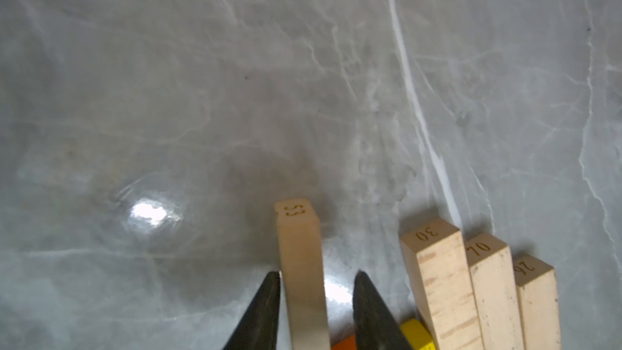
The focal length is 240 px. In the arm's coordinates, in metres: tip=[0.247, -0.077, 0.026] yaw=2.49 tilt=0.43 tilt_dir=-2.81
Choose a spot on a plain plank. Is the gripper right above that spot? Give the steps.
Plain plank: at (298, 244)
Going straight down, the gripper lands at: (315, 287)
Gap right in the picture: about -0.008 m
Gap up in the picture: about 0.022 m
Picture right, in the arm's axes = (cos(yaw), sin(yaw)) = (cos(2.49), sin(2.49)) = (-0.795, 0.606)
Picture up, in the arm's axes = (-sin(yaw), cos(yaw)) = (-0.606, -0.795)
Move = gap right * picture right + gap up * picture up = -0.008 * (-0.795, 0.606) + 0.022 * (-0.606, -0.795) = (-0.007, -0.022) m
New position = tip + move = (0.247, -0.077) + (-0.007, -0.022) = (0.240, -0.099) m
Distance to move = sqrt((-0.007)^2 + (-0.022)^2) = 0.023 m
Lined up (within 0.02 m)? 0.023 >= 0.02, so no
